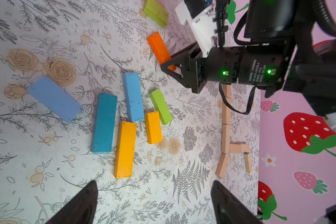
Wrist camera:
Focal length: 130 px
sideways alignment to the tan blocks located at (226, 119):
9.5 inches to the right
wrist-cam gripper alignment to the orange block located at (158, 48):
0.2 inches to the right, then 2.9 inches up
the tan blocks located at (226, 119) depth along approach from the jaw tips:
12.9 inches
